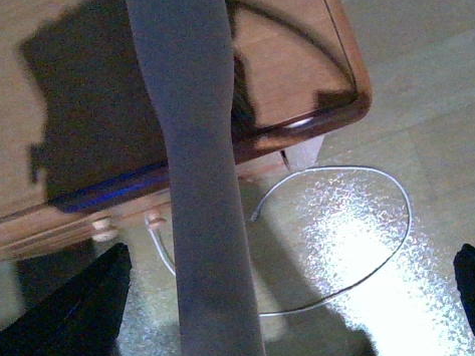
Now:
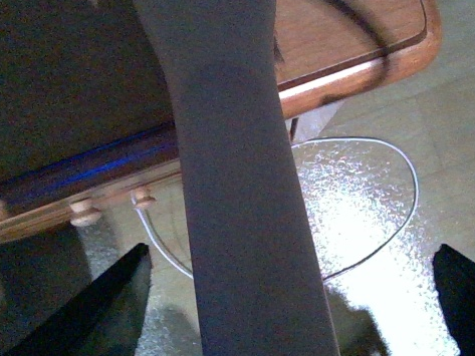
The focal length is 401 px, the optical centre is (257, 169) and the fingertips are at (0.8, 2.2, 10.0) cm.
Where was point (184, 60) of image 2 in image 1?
[172, 121]
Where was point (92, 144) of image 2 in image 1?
[113, 174]
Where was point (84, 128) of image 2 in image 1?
[109, 162]
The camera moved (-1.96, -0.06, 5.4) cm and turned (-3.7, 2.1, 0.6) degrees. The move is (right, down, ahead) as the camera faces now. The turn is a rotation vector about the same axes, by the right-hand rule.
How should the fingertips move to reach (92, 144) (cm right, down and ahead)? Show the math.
In image 1: (113, 174)
Lens distortion: small
With the camera's turn undone = (113, 174) rotated by (3.7, -2.1, -0.6) degrees = (96, 150)
Parallax in y = 150 - 144 = 6 px, too small to triangulate
Estimated depth: about 16.1 cm
Right of the camera = (x - centre x) * depth / focal length = (92 - 257) * 16.1 / 401 = -6.6 cm
Down from the camera = (y - centre y) * depth / focal length = (144 - 169) * 16.1 / 401 = -1.0 cm
Offset = (right, down, depth) - fingertips = (-6.6, -1.0, 16.1) - (0.8, 2.2, 10.0) = (-7.4, -3.2, 6.1) cm
Is that point where the fingertips would close? no
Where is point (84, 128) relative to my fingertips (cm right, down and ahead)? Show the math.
In image 1: (109, 162)
Lens distortion: small
With the camera's turn undone = (109, 162) rotated by (3.7, -2.1, -0.6) degrees = (91, 137)
Parallax in y = 137 - 128 = 9 px, too small to triangulate
Estimated depth: about 16.2 cm
Right of the camera = (x - centre x) * depth / focal length = (84 - 257) * 16.2 / 401 = -7.0 cm
Down from the camera = (y - centre y) * depth / focal length = (128 - 169) * 16.2 / 401 = -1.7 cm
Offset = (right, down, depth) - fingertips = (-7.0, -1.7, 16.2) - (0.8, 2.2, 10.0) = (-7.8, -3.9, 6.2) cm
Is that point where the fingertips would close? no
